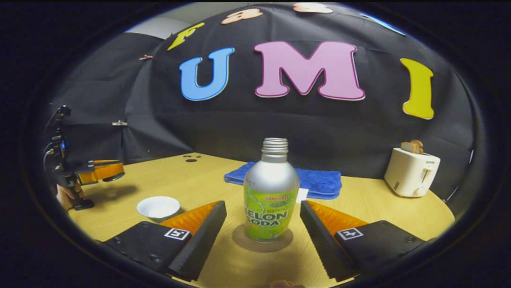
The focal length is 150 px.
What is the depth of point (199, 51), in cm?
46.3
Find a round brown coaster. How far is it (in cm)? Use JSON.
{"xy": [255, 246], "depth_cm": 18.2}
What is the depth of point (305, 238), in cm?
19.8
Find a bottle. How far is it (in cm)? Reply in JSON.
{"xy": [272, 181], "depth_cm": 15.1}
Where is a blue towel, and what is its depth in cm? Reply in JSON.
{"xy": [321, 182], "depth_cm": 38.9}
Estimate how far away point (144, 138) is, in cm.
56.7
